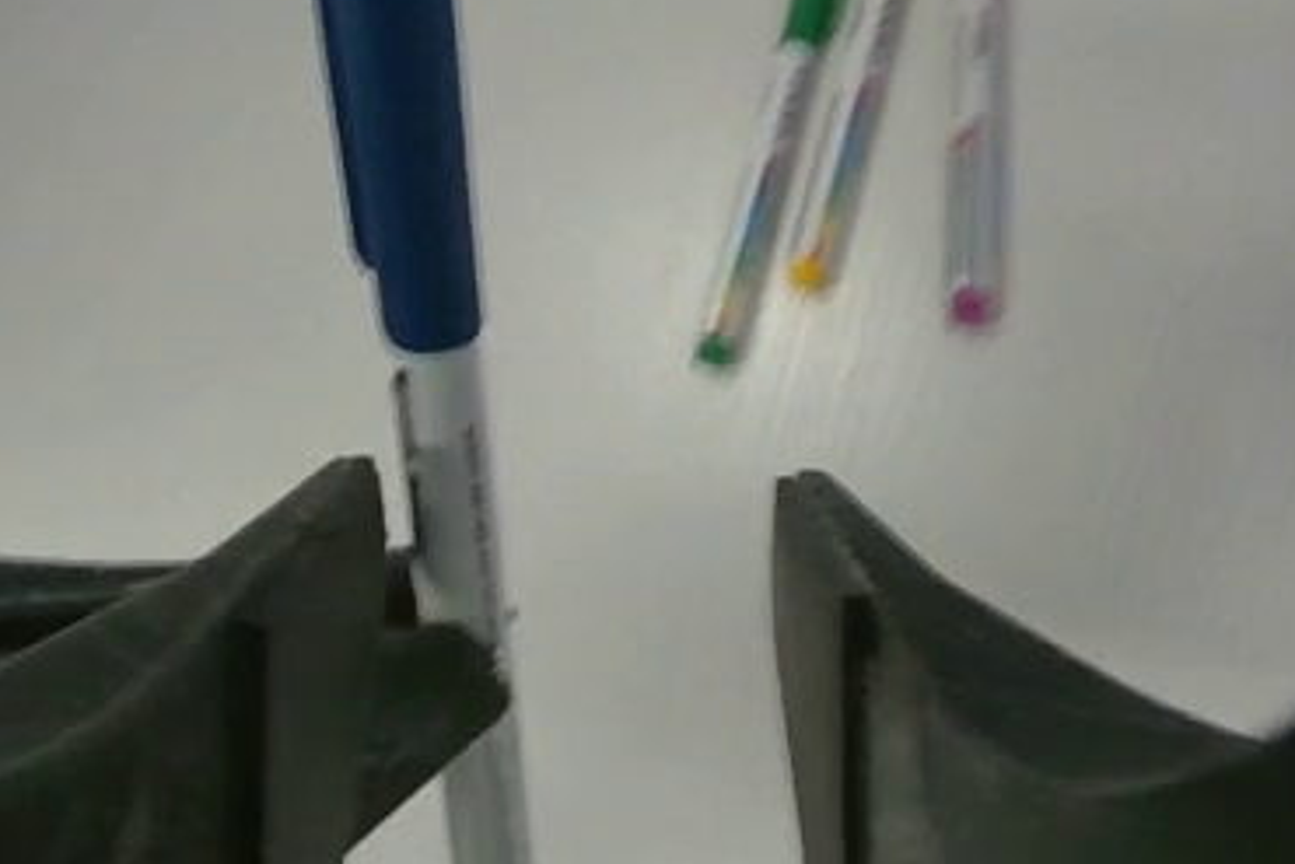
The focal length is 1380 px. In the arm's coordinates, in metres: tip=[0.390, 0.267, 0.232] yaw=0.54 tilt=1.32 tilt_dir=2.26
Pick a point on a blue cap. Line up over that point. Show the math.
Blue cap: pixel (386, 19)
Where the gripper would land: (1082, 705)
Gap right in the picture ≈ 0.002 m
Gap up in the picture ≈ 0.034 m
Picture right, in the arm's axes = (cos(yaw), sin(yaw)) = (cos(0.54), sin(0.54)) = (0.858, 0.514)
Picture up, in the arm's axes = (-sin(yaw), cos(yaw)) = (-0.514, 0.858)
Move = gap right * picture right + gap up * picture up = 0.002 * (0.858, 0.514) + 0.034 * (-0.514, 0.858) = (-0.016, 0.030) m
Target = tip + move = (0.390, 0.267) + (-0.016, 0.030) = (0.374, 0.297) m
Distance to move = sqrt((-0.016)^2 + 0.030^2) = 0.034 m
Lined up already (within 0.02 m)? 0.034 >= 0.02, so no
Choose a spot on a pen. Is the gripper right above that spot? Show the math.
Pen: pixel (813, 5)
Where the gripper would land: (1082, 705)
Gap right in the picture ≈ -0.052 m
Gap up in the picture ≈ 0.206 m
Picture right, in the arm's axes = (cos(yaw), sin(yaw)) = (cos(0.54), sin(0.54)) = (0.858, 0.514)
Picture up, in the arm's axes = (-sin(yaw), cos(yaw)) = (-0.514, 0.858)
Move = gap right * picture right + gap up * picture up = -0.052 * (0.858, 0.514) + 0.206 * (-0.514, 0.858) = (-0.150, 0.150) m
Target = tip + move = (0.390, 0.267) + (-0.150, 0.150) = (0.240, 0.417) m
Distance to move = sqrt((-0.150)^2 + 0.150^2) = 0.212 m
Lined up (within 0.02 m)? 0.212 >= 0.02, so no
